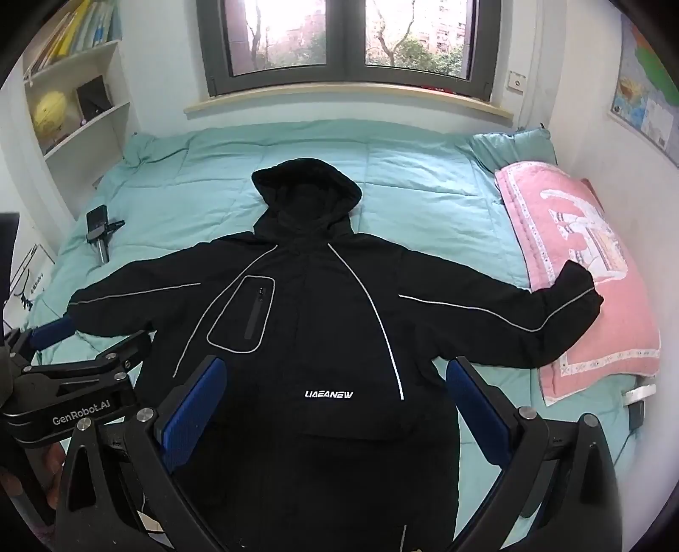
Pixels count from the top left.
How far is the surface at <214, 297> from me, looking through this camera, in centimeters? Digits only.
49.0
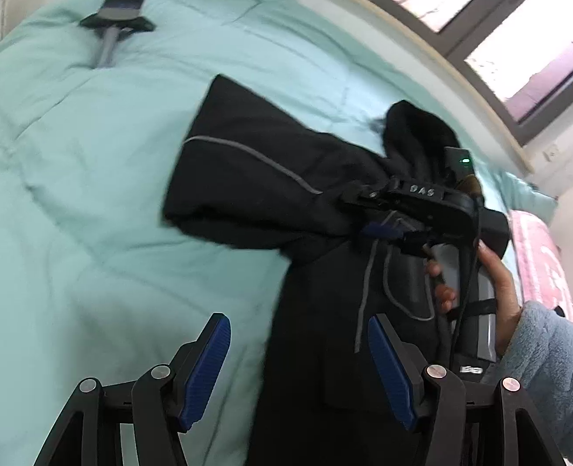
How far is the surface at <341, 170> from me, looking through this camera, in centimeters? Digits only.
33.6
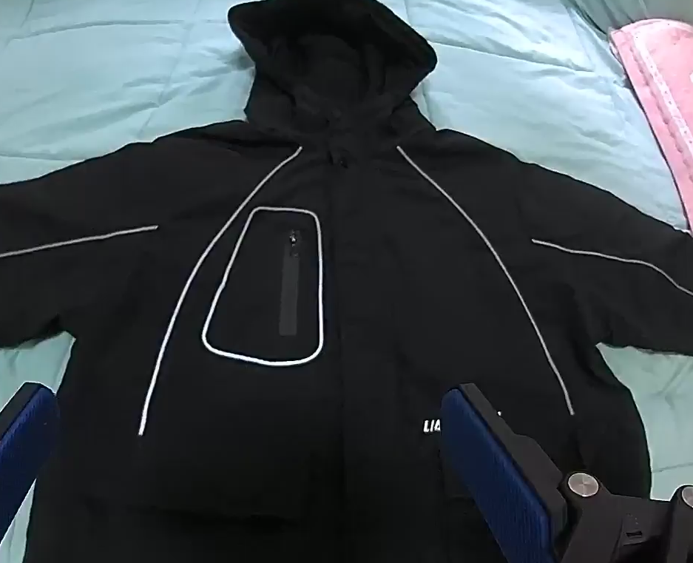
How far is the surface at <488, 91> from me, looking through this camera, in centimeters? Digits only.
64.4
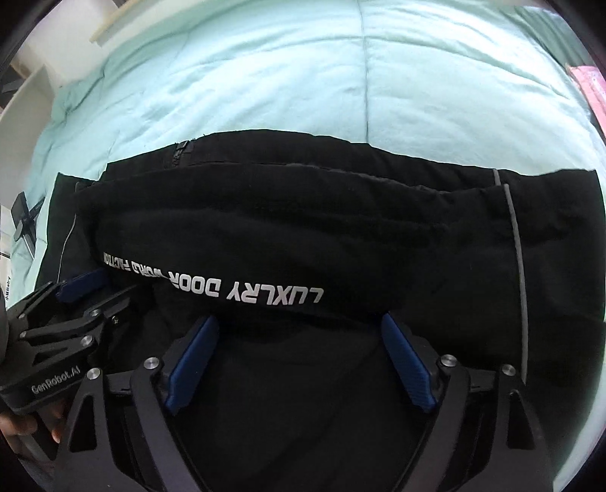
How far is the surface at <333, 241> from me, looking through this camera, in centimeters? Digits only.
8.8
